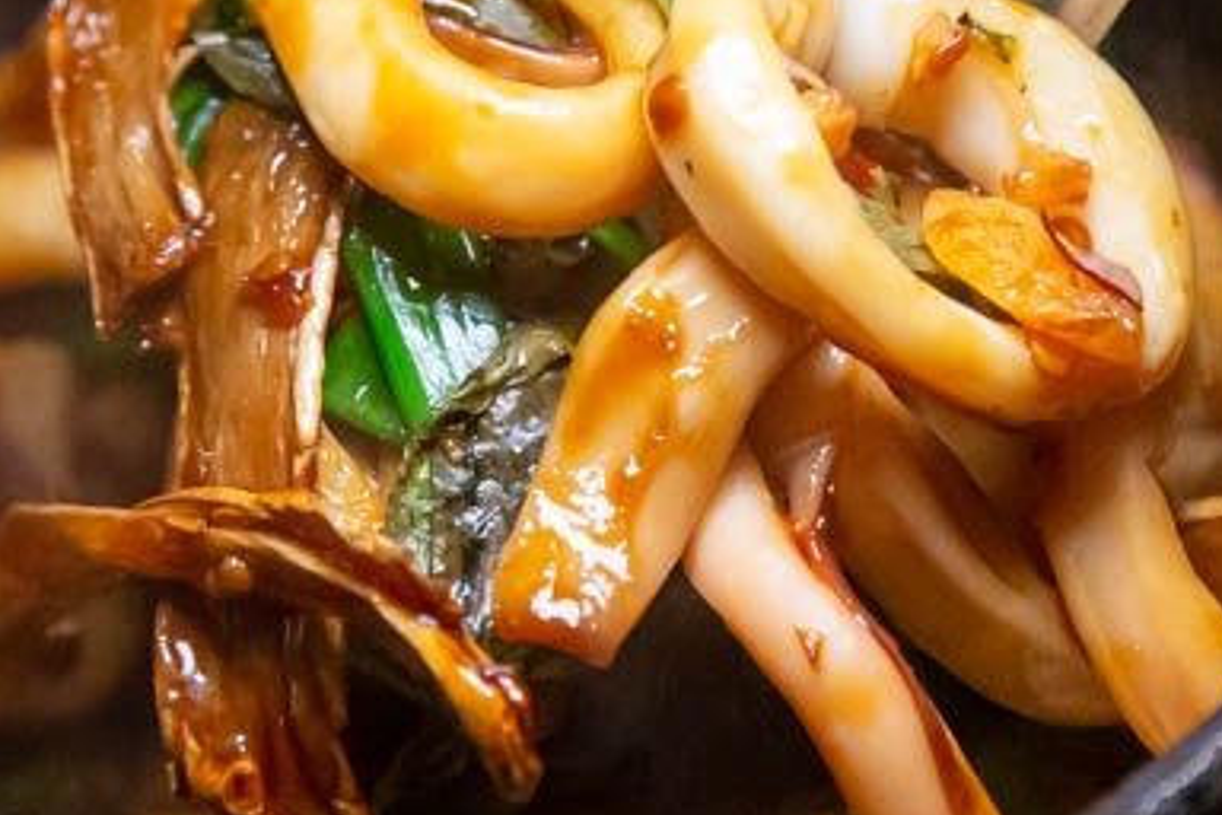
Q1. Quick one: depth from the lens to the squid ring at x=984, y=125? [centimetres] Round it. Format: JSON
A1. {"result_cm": 28}

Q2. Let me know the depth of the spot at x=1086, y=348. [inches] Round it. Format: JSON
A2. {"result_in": 11}

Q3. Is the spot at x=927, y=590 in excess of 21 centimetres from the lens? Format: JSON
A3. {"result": true}

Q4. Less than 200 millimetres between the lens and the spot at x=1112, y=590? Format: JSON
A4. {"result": false}

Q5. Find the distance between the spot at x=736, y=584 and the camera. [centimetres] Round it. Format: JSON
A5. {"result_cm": 28}

